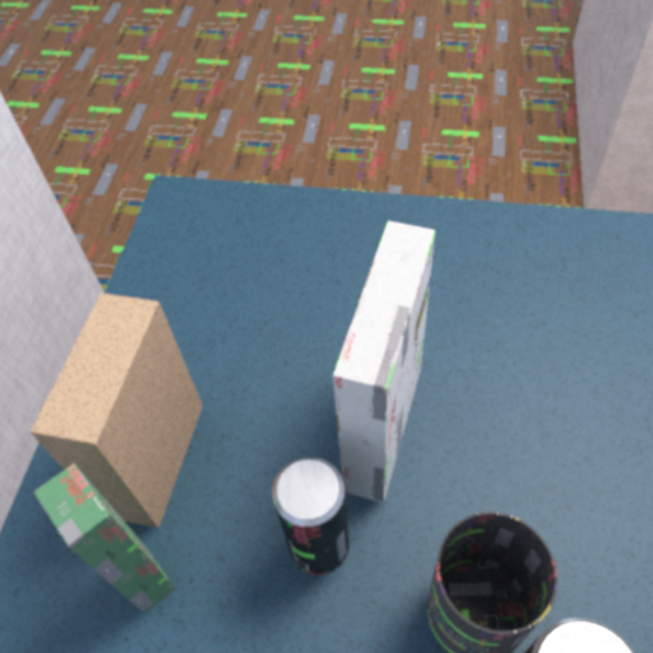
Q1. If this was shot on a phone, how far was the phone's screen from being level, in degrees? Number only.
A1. 35

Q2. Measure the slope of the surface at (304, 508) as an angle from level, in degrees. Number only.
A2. 0

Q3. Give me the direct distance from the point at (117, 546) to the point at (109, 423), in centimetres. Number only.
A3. 8.5

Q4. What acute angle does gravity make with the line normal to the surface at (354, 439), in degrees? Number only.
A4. 90

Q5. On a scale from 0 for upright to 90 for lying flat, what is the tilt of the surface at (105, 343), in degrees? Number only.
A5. 90

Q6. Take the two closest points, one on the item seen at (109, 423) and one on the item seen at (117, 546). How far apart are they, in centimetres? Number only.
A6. 1.9

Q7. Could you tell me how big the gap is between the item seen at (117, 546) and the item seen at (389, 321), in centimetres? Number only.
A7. 16.9

